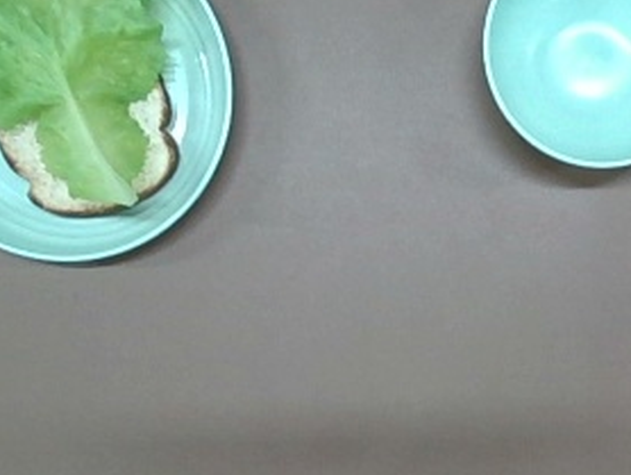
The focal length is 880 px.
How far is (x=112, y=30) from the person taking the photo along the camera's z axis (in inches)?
21.25

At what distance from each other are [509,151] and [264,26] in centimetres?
16.7

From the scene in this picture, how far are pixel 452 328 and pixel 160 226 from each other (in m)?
0.187

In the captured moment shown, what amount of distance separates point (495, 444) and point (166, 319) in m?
0.222

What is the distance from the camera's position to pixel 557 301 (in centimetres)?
53.9

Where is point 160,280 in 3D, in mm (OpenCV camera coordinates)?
(-95, 28, 566)

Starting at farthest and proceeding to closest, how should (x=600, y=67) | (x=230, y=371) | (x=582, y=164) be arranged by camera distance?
(x=230, y=371) → (x=600, y=67) → (x=582, y=164)

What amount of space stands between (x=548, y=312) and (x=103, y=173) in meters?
0.276

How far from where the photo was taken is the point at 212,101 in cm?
55.3

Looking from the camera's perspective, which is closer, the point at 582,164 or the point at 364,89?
the point at 582,164

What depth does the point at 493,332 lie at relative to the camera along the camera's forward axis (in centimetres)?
54.3

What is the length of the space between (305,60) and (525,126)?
14.2 centimetres

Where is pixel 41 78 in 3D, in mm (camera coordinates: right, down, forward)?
(-153, -88, 541)

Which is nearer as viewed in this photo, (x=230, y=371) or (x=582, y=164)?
(x=582, y=164)

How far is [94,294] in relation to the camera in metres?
0.570

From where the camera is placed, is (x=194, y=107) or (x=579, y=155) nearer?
(x=579, y=155)

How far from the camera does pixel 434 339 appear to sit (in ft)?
1.794

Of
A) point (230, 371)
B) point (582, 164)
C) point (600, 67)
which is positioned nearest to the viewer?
point (582, 164)

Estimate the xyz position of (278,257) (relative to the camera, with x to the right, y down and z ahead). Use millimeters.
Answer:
(-22, 14, 558)

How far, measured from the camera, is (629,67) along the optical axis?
1.714 ft

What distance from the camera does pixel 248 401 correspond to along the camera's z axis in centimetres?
55.9

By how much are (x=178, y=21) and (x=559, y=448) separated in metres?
0.350

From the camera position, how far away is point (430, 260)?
1.798 ft
